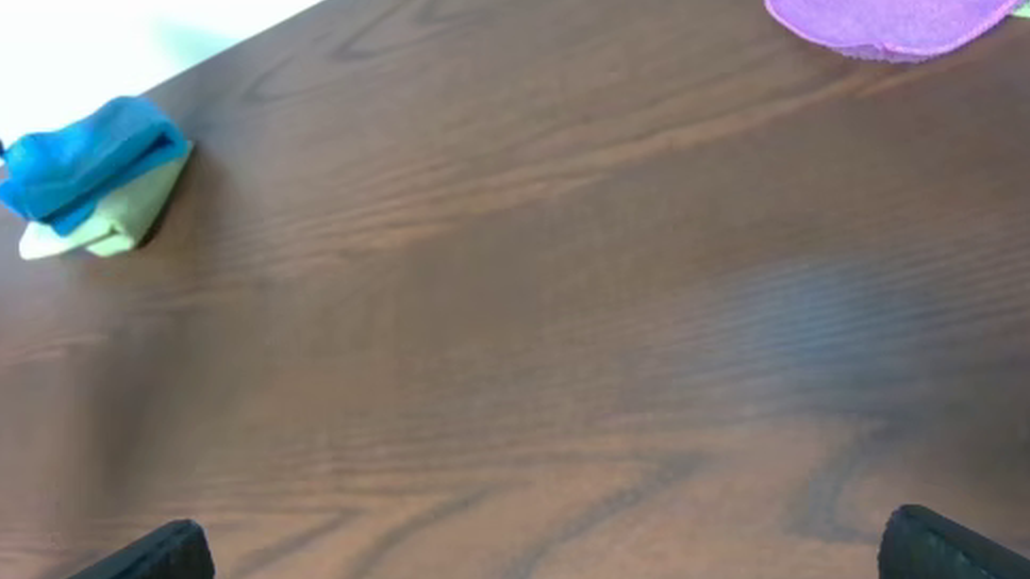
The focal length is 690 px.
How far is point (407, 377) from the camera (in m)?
0.413
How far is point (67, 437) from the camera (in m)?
0.542
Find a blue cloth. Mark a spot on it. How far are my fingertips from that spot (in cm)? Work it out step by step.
Where the fingertips would meet: pixel (528, 569), depth ≈ 9.5 cm
Blue cloth: pixel (75, 162), depth ≈ 59.2 cm
Forward = object depth − fingertip depth = 59.2 − 9.5 = 49.7 cm
Right of the fingertips ≈ -39.3 cm
Down from the fingertips ≈ -16.8 cm
Total distance = √(forward² + right² + down²) = √(49.7² + (-39.3)² + (-16.8)²) = 65.6 cm
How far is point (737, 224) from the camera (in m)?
0.361
